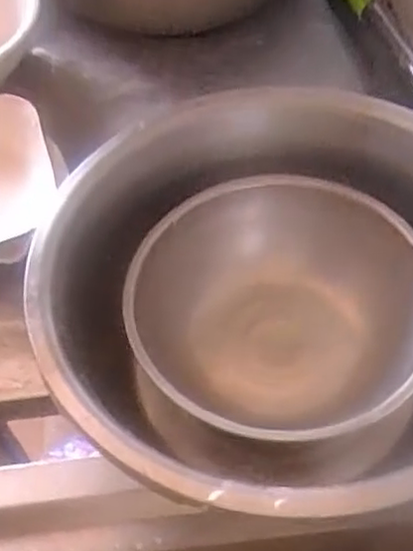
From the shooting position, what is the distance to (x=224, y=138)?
0.578 metres

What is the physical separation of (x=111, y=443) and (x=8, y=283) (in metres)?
0.272

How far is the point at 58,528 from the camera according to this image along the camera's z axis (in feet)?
1.597

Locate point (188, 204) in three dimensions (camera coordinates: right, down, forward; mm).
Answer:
(-15, -56, 555)

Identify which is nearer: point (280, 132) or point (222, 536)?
point (222, 536)

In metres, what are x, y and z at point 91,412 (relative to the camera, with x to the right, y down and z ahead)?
(-0.067, 0.080, 0.393)

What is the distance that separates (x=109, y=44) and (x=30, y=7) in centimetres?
9.8

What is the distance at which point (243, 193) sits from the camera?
566 millimetres

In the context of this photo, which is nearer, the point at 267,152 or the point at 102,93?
the point at 267,152

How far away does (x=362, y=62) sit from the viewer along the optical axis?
30.82 inches

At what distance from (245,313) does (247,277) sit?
30mm

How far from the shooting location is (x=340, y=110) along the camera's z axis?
1.758 feet

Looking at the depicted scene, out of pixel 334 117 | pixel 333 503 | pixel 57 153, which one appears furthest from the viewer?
pixel 57 153

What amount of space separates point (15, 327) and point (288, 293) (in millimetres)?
233

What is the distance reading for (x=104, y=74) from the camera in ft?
2.500

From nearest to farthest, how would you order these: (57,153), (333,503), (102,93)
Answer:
(333,503) → (57,153) → (102,93)

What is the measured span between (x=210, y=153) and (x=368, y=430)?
10.18 inches

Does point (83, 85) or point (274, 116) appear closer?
point (274, 116)

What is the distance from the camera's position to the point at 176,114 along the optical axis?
0.571m

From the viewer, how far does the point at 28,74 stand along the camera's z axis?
819 millimetres

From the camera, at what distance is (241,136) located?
57.4 centimetres

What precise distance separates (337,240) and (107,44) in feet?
1.247

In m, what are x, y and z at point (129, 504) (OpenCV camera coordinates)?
(-0.056, 0.167, 0.490)
